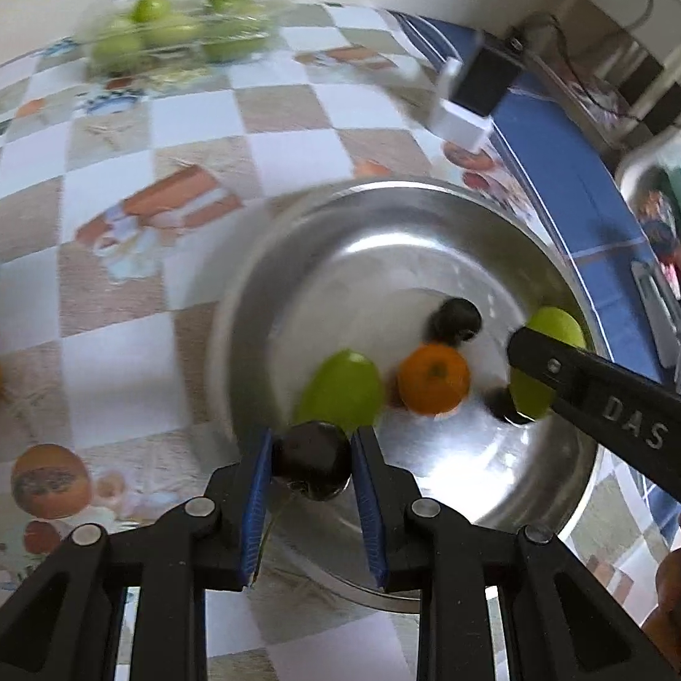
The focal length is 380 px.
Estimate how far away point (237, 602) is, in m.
0.152
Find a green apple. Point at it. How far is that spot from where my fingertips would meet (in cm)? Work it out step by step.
Where the fingertips would meet: at (306, 435), depth ≈ 13.1 cm
Green apple: at (340, 392), depth ≈ 16.3 cm
Ahead = object depth - fingertip depth = 16.3 - 13.1 = 3.2 cm
Right of the fingertips ≈ 1.5 cm
Down from the fingertips ≈ -1.1 cm
Total distance = sqrt(ahead^2 + right^2 + down^2) = sqrt(3.2^2 + 1.5^2 + (-1.1)^2) = 3.7 cm
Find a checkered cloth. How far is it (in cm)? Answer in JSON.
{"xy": [116, 163], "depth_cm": 21.5}
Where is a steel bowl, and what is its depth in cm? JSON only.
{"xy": [276, 247], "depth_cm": 18.1}
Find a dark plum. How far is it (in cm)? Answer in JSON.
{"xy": [312, 466], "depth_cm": 11.8}
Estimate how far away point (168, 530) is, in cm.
7.0
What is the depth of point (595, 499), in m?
0.194
